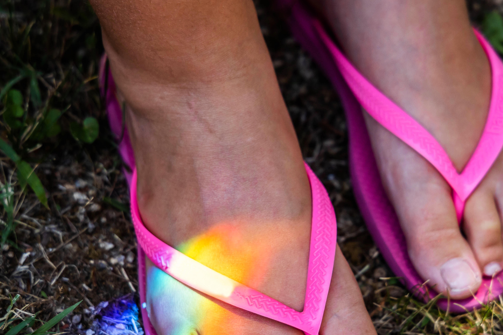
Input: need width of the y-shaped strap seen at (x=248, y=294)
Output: Just about 7.7 centimetres.
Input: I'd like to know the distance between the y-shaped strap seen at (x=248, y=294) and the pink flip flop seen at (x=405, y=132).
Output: Close to 10.8 centimetres.
